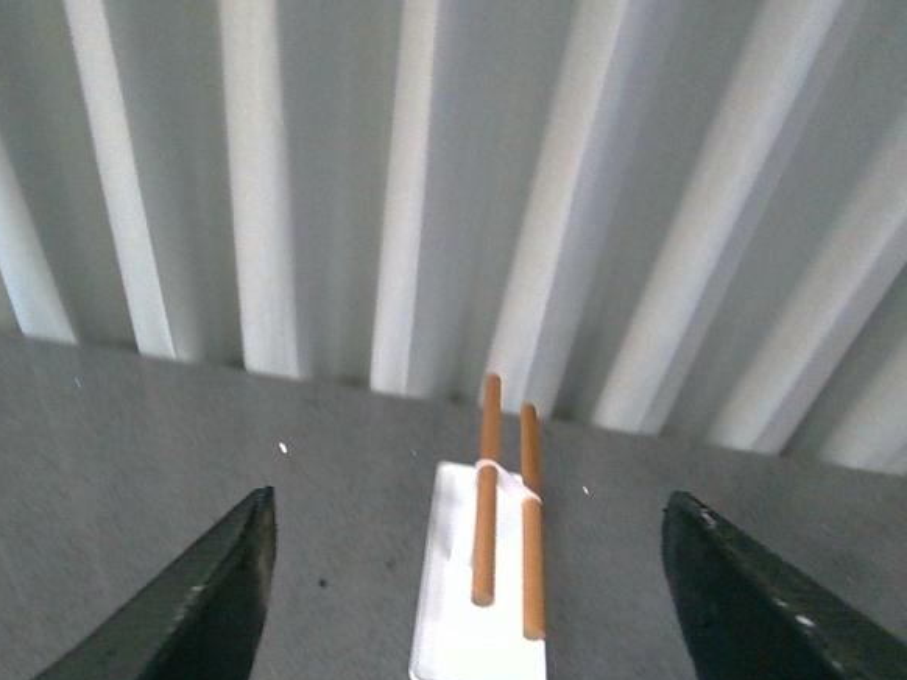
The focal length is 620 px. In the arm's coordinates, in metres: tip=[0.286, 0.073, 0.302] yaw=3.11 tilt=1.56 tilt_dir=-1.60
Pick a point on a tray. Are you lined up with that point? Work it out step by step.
Tray: at (448, 663)
Going straight down, the gripper lands: below the picture
Gap right in the picture ≈ 0.039 m
Gap up in the picture ≈ 0.204 m
Picture right, in the arm's axes = (cos(yaw), sin(yaw)) = (cos(3.11), sin(3.11)) = (-1.000, 0.032)
Picture up, in the arm's axes = (-sin(yaw), cos(yaw)) = (-0.032, -1.000)
Move = gap right × picture right + gap up × picture up = 0.039 × (-1.000, 0.032) + 0.204 × (-0.032, -1.000) = (-0.046, -0.203) m
Goal = tip + move = (0.286, 0.073) + (-0.046, -0.203) = (0.240, -0.130) m
Length of the move = √((-0.046)² + (-0.203)²) = 0.208 m
Lined up (within 0.02 m)? 0.208 ≥ 0.02, so no
